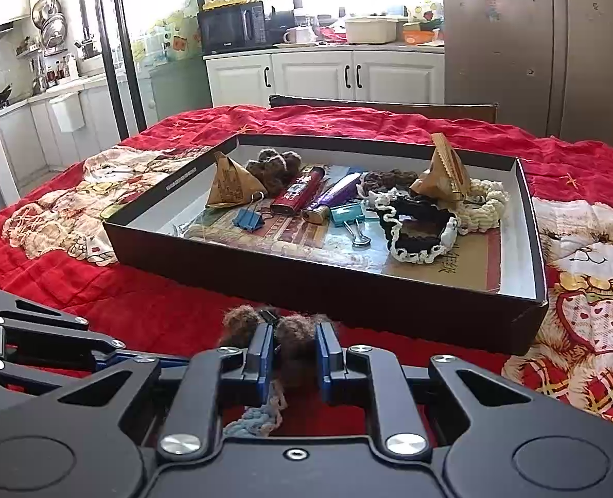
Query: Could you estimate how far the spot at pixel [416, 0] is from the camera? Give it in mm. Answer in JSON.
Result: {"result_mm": 1635}
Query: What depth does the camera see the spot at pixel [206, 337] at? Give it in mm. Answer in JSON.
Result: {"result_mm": 230}
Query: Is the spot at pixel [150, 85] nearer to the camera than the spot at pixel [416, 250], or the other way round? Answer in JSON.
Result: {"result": "spot at pixel [416, 250]"}
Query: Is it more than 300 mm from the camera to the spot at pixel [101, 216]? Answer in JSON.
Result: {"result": true}
